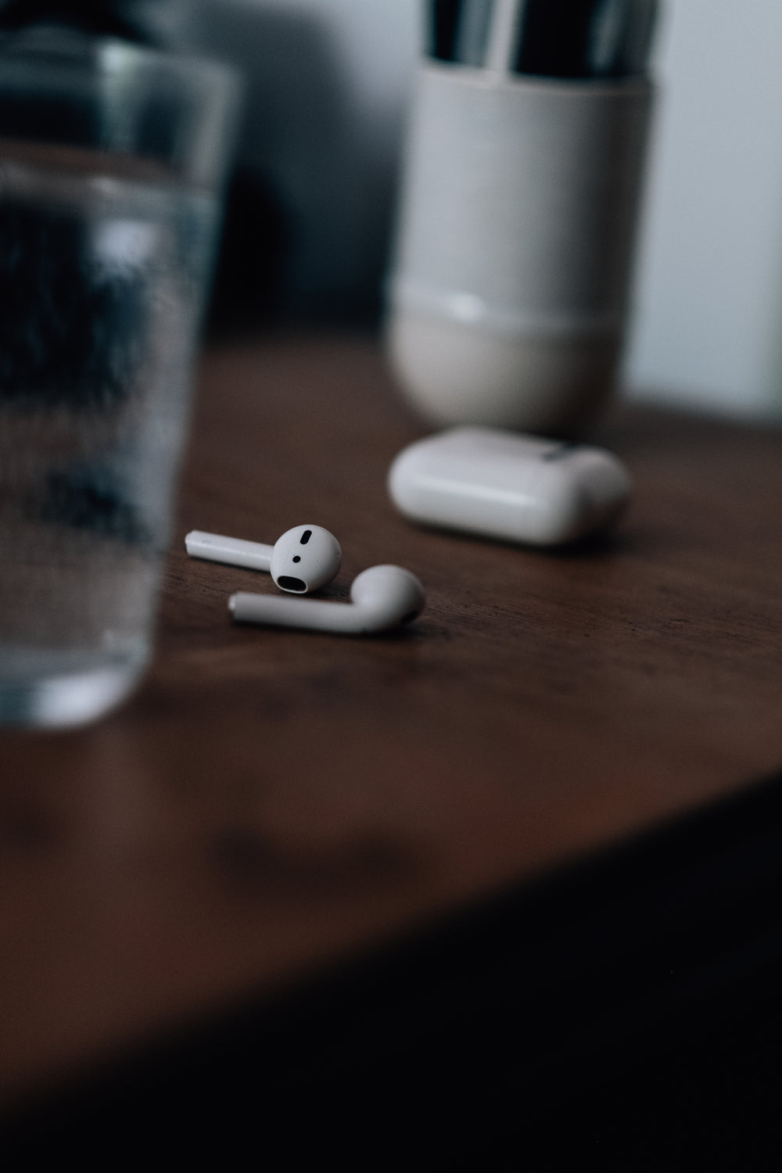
How far do you reckon the spot at pixel 73,252 is from the white wireless earbud at pixel 351,617? Tell me briefly.
Answer: Around 3.7 inches.
For the white charging case and the white wireless earbud at pixel 351,617, which is farther from the camera? Tell me briefly.
Answer: That's the white charging case.
depth check: the spot at pixel 206,568 vs the spot at pixel 103,812, which is farther
Tell me briefly.
Answer: The spot at pixel 206,568 lies farther out.
How much distance separates the camera from the spot at pixel 73,252? Tell me briefly.
Answer: Approximately 12.5 inches.
Guess how far the spot at pixel 144,912 is from the lens. Tell me briefly.
Answer: 11.4 inches from the camera.
What is the direct line distance between the spot at pixel 144,912 and the white charging case at pixel 507,486? Tell me briefly.
Answer: 7.3 inches
